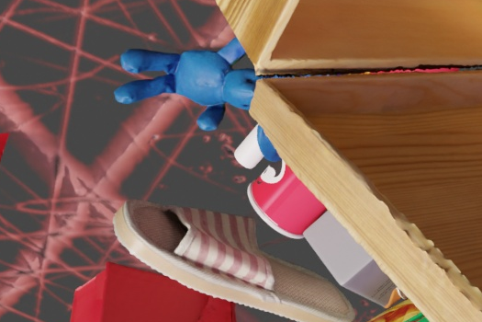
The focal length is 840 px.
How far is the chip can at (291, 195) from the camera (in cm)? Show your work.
Edge pixels: (442, 67), (285, 236)
True size parallel to the image plane ≈ 20.0 cm
Size in pixels = √((442 − 285)² + (236 − 67)²) = 231 px
Distance = focal length × true size ÷ size in pixels = 840 × 20.0 ÷ 231 = 72.7 cm
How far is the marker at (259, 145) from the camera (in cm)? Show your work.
Edge pixels: (300, 74), (245, 168)
True size parallel to the image plane ≈ 9.6 cm
Size in pixels = √((300 − 245)² + (168 − 74)²) = 109 px
Distance = focal length × true size ÷ size in pixels = 840 × 9.6 ÷ 109 = 74.0 cm
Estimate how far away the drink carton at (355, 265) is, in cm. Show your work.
Edge pixels: (312, 224), (387, 305)
True size parallel to the image plane ≈ 10.2 cm
Size in pixels = √((387 − 312)² + (305 − 224)²) = 110 px
Distance = focal length × true size ÷ size in pixels = 840 × 10.2 ÷ 110 = 77.9 cm
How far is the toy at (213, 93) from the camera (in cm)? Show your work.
Edge pixels: (121, 55), (280, 160)
True size parallel to the image plane ≈ 15.7 cm
Size in pixels = √((280 − 121)² + (160 − 55)²) = 191 px
Distance = focal length × true size ÷ size in pixels = 840 × 15.7 ÷ 191 = 69.0 cm
